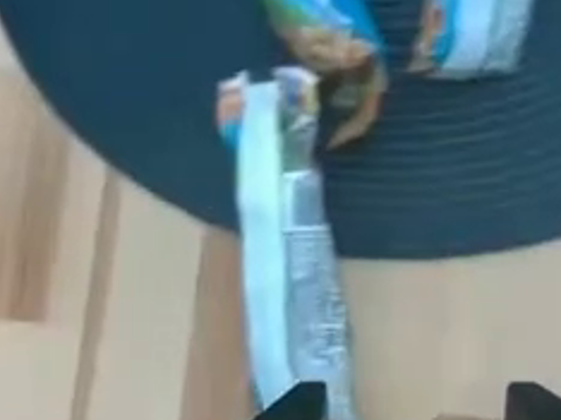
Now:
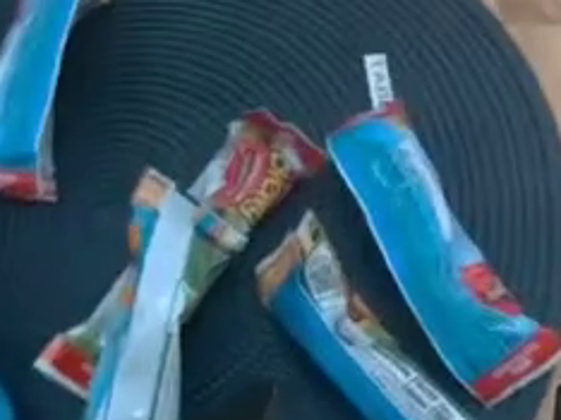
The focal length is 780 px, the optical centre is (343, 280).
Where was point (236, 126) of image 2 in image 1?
out of view
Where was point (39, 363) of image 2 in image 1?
out of view
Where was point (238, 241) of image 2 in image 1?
out of view
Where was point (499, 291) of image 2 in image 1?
out of view
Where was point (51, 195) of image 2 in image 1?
out of view
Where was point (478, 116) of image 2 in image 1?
out of view
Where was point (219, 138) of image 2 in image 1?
out of view
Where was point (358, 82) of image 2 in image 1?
out of view
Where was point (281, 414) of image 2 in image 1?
out of view
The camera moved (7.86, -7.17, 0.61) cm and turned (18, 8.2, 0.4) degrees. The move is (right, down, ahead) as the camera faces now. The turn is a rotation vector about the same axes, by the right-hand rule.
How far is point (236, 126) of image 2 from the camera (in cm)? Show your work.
Same point in image 1: out of view, so can't triangulate
Estimated depth ≈ 31.0 cm
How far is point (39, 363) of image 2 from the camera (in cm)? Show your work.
Same point in image 1: out of view, so can't triangulate
Estimated depth ≈ 27.1 cm
